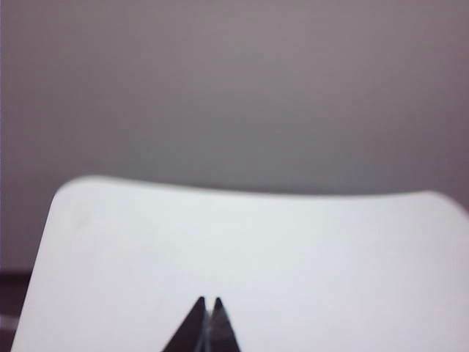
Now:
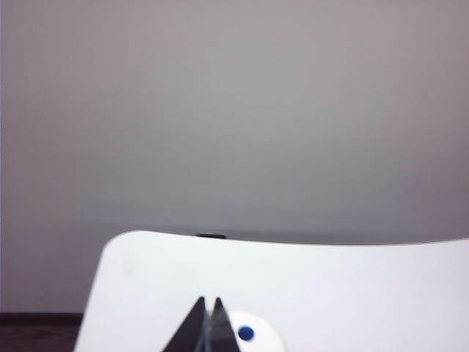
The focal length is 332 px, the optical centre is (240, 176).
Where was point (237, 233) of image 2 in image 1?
[200, 184]
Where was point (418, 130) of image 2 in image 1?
[385, 83]
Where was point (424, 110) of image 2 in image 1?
[393, 62]
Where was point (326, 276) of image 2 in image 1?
[291, 222]
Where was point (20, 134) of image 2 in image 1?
out of view
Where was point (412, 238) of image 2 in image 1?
[368, 191]
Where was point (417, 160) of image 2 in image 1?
[381, 115]
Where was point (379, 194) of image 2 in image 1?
[342, 148]
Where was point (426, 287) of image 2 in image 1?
[385, 233]
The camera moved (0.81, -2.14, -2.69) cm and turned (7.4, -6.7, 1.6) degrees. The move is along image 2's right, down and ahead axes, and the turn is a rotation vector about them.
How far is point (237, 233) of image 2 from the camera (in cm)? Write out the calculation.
Same point in image 1: (200, 184)
Lens distortion: small
With the camera's turn undone = (200, 184) rotated by (-7.4, 6.7, -1.6) degrees = (240, 228)
Parallax in y = 228 - 233 = -5 px, too small to triangulate
Depth by eye: about 96.5 cm
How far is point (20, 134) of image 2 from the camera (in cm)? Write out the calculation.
Same point in image 1: out of view, so can't triangulate
Depth by eye: about 74.5 cm
